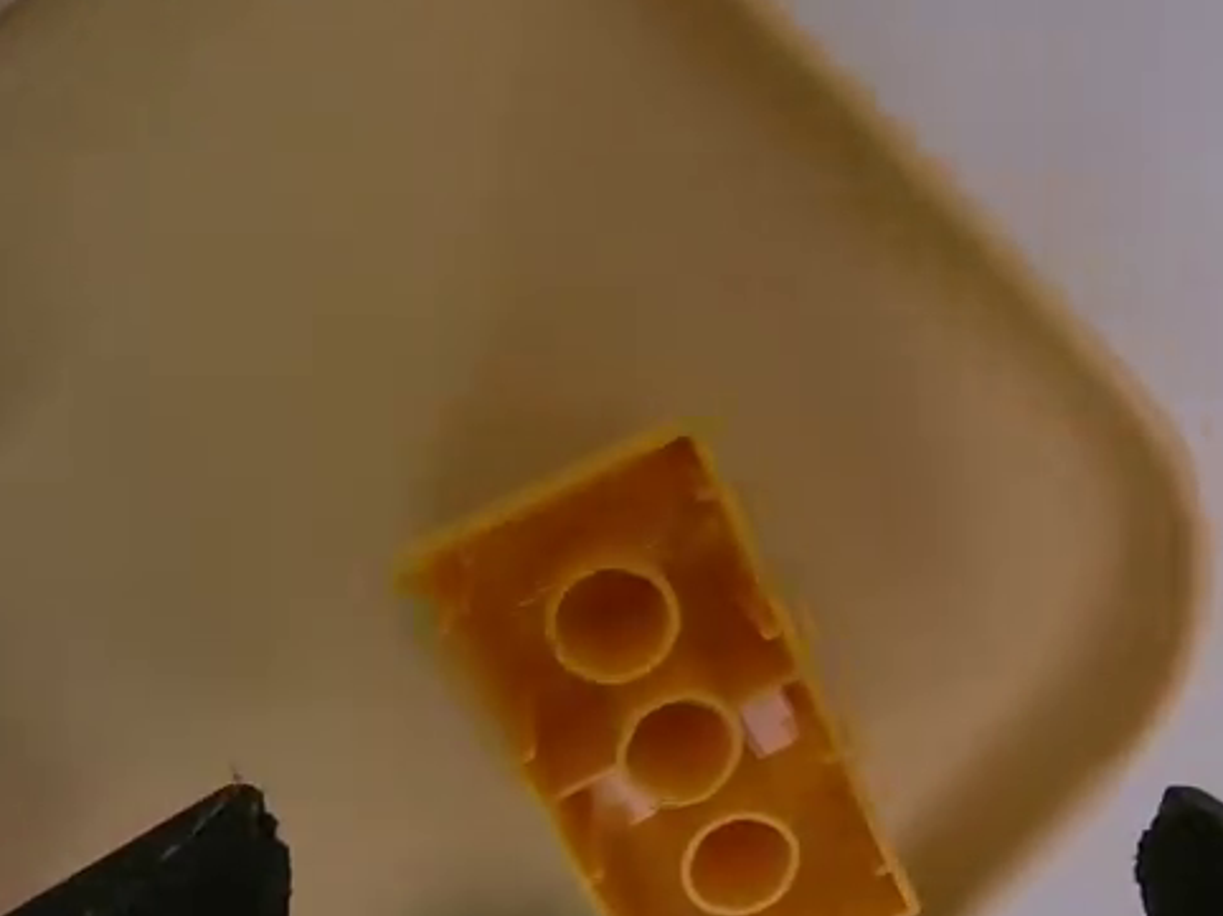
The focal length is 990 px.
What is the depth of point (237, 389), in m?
0.106
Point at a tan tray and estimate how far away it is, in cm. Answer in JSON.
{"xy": [1097, 364], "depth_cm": 12.2}
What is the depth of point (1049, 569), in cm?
13.0
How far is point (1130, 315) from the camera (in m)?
0.125
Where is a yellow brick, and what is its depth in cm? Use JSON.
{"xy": [683, 752], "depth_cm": 10.5}
